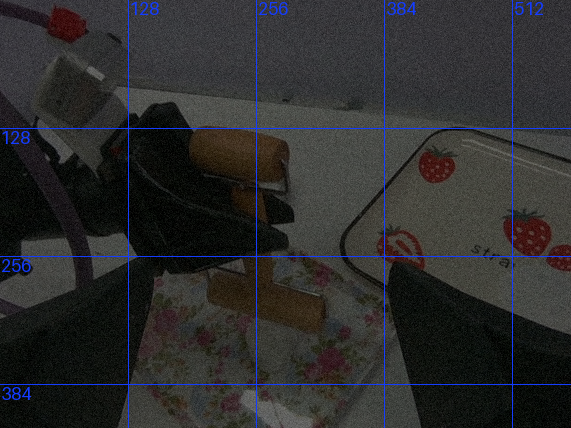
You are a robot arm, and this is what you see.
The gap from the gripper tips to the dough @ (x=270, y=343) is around 28.7 cm.
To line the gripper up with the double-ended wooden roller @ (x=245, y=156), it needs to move 1.7 cm left.
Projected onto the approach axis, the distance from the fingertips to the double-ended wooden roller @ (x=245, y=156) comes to 10.5 cm.
